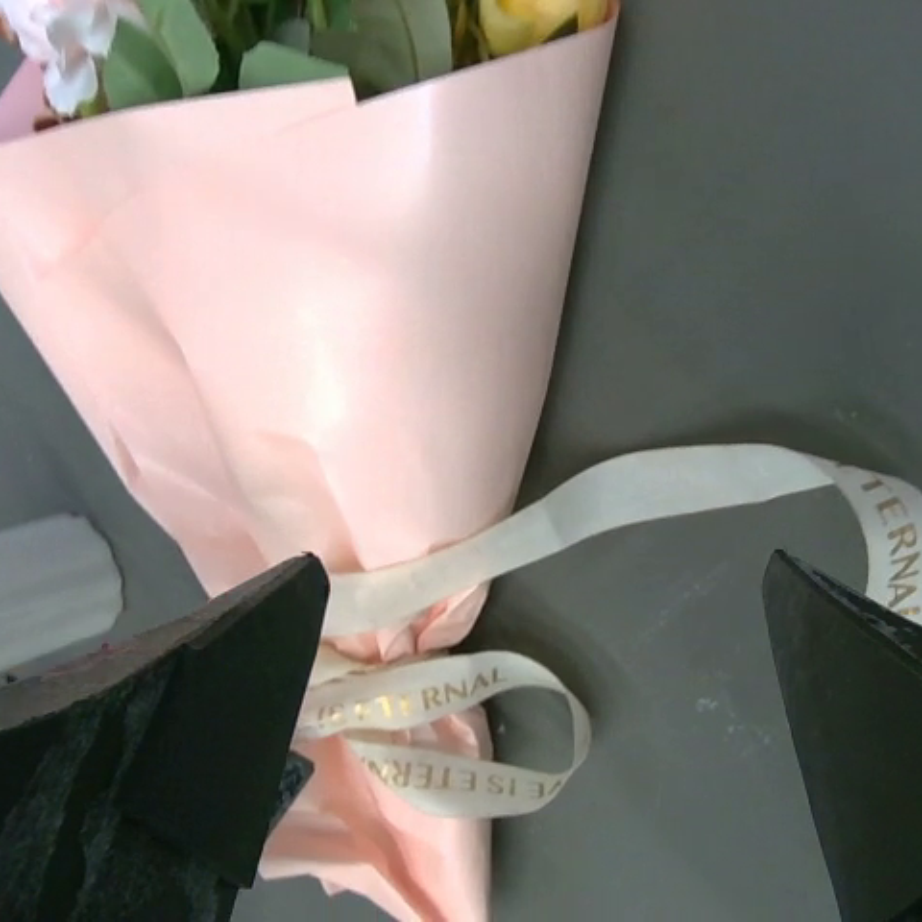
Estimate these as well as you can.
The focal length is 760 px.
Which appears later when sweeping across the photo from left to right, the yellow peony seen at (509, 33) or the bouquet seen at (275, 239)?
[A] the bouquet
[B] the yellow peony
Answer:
[B]
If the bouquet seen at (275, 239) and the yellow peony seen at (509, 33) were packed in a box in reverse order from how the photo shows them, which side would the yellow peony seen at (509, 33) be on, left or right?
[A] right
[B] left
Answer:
[B]
